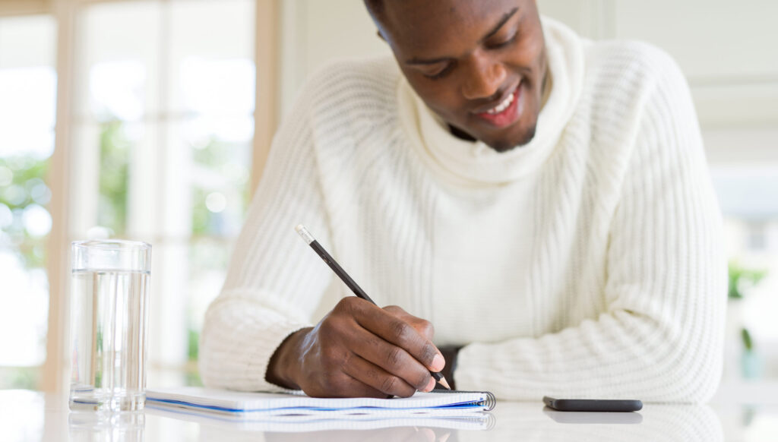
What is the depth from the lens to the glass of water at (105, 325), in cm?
73.7
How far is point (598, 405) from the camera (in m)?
0.797
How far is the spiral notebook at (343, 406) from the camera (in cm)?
71.9
